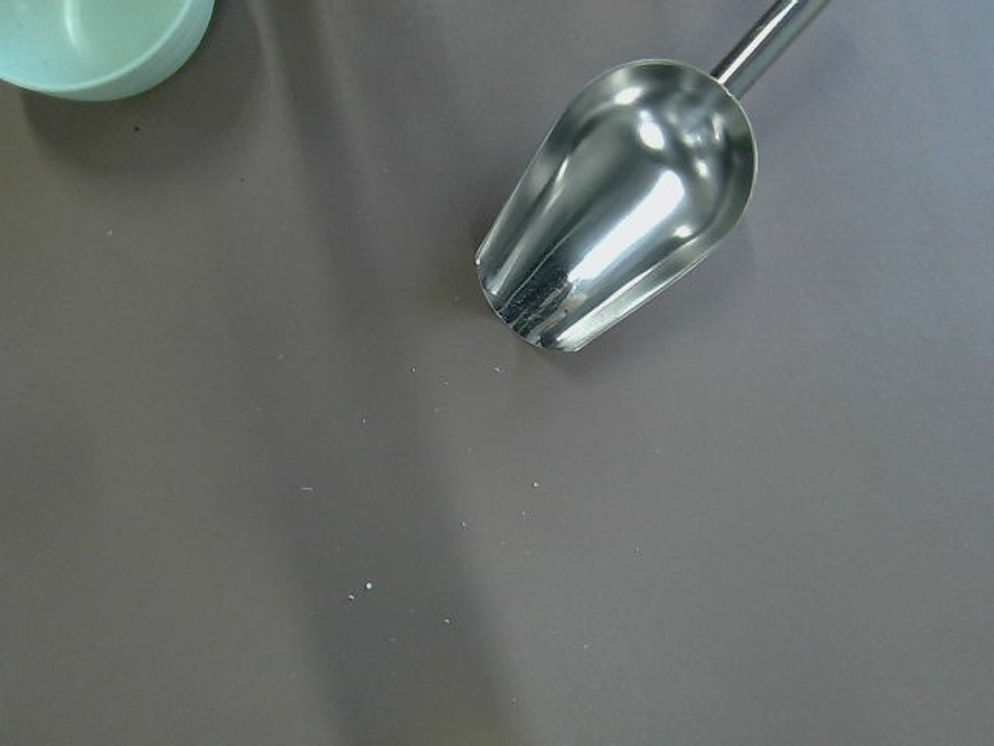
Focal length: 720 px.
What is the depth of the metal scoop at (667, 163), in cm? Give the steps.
Physical size ≈ 9.5 cm
Edge pixels: (575, 96), (739, 216)
Size in the image = √((739 − 575)² + (216 − 96)²) = 203 px
Depth = focal length × physical size ÷ size in the image = 720 × 9.5 ÷ 203 = 33.7 cm
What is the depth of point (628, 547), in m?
0.37
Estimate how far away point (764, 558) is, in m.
0.37
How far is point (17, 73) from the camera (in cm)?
34.2
